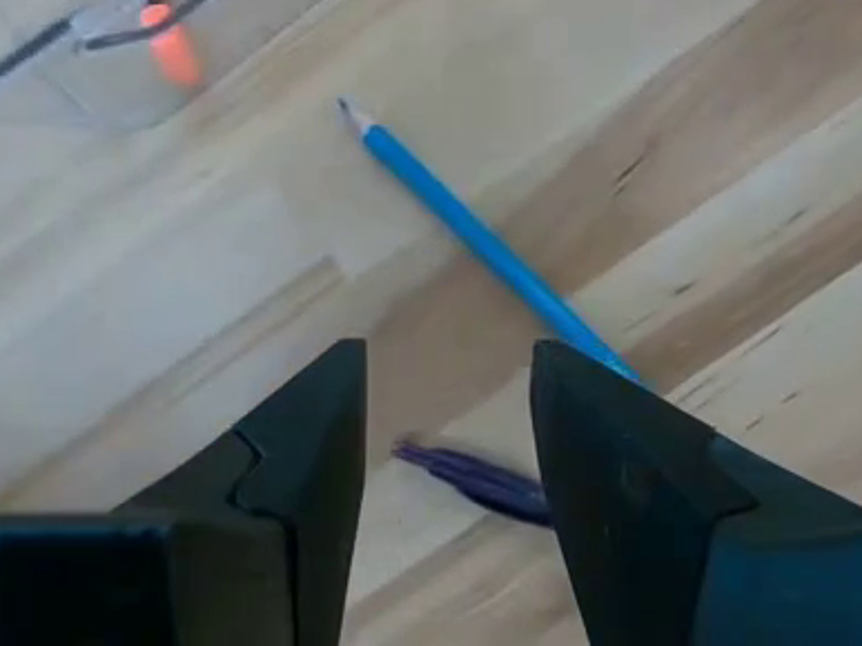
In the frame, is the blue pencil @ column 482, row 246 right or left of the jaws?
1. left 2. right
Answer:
2.
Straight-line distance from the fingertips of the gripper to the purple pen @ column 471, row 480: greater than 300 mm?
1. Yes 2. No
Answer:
2.
